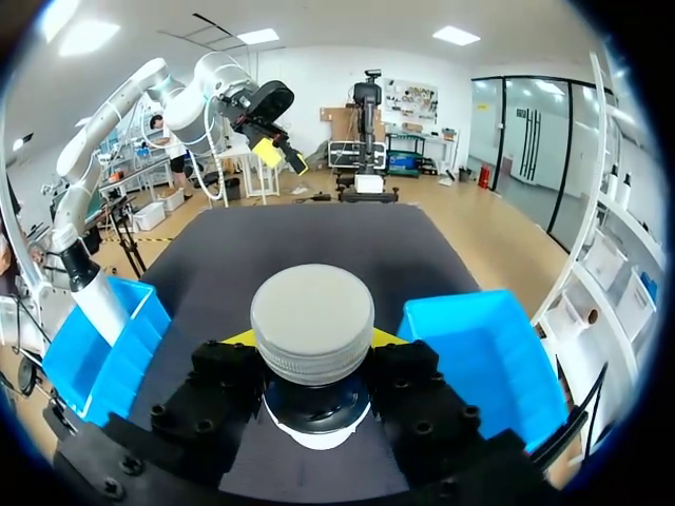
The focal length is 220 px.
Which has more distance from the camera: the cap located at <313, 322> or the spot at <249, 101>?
spot at <249, 101>

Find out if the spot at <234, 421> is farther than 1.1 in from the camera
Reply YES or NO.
YES

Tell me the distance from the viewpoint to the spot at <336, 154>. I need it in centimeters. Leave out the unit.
345.2

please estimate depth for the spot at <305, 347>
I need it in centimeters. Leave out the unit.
6.4

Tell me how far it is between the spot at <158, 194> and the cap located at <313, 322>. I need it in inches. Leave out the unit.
149.9

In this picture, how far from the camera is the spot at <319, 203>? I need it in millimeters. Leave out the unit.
635

